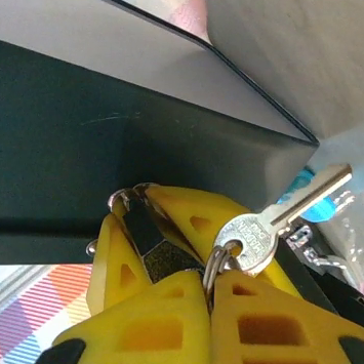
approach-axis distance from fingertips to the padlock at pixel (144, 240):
2.0cm.
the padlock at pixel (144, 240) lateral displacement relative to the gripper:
1.8cm to the left.
